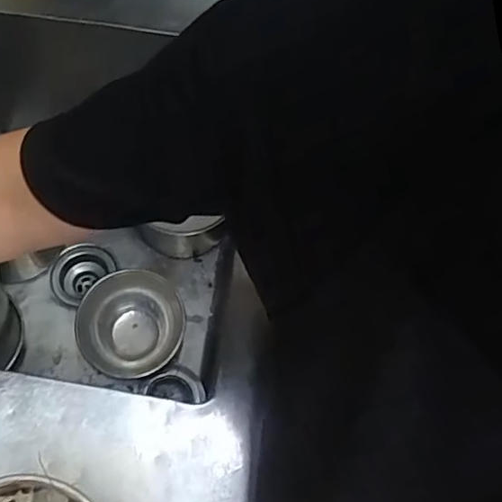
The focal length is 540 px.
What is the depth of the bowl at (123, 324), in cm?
87.7
